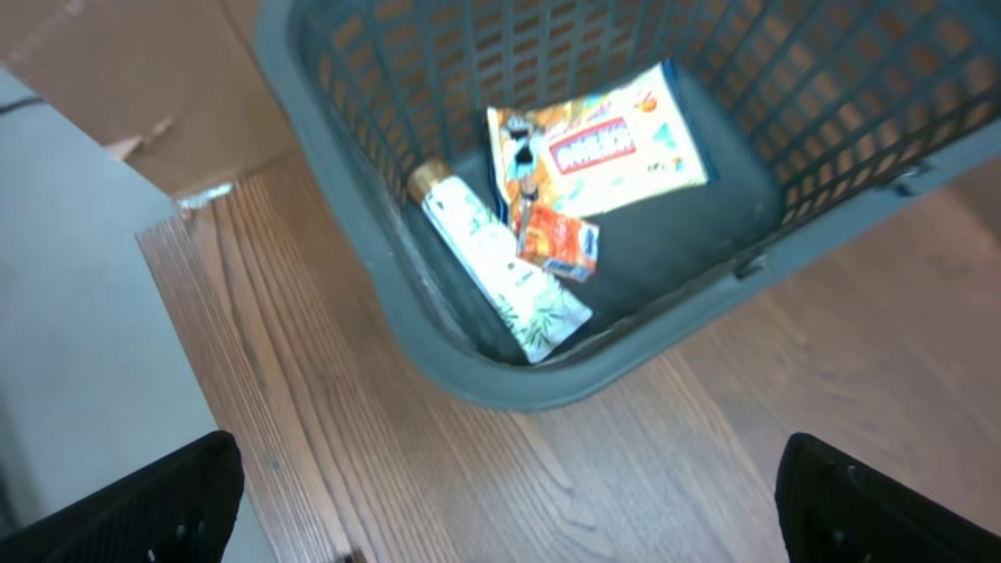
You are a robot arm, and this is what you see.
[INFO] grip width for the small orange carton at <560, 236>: 0.072 m
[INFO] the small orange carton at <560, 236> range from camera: 0.473 m
